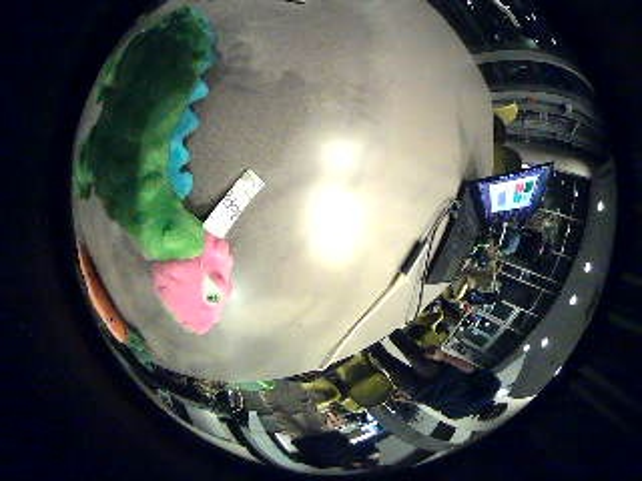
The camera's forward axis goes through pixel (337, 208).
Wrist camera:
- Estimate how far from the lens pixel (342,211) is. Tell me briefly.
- Maybe 0.149 m.
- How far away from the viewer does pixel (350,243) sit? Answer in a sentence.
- It's roughly 0.162 m from the lens.
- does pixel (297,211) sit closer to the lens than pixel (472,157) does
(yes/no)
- Yes.
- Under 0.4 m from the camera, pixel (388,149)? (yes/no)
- Yes.
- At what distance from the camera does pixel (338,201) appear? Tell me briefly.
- 0.144 m or so.
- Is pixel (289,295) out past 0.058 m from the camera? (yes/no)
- Yes.
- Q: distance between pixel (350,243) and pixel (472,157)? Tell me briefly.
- 0.439 m or so.
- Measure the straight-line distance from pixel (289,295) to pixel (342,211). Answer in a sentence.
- It comes to 0.106 m.
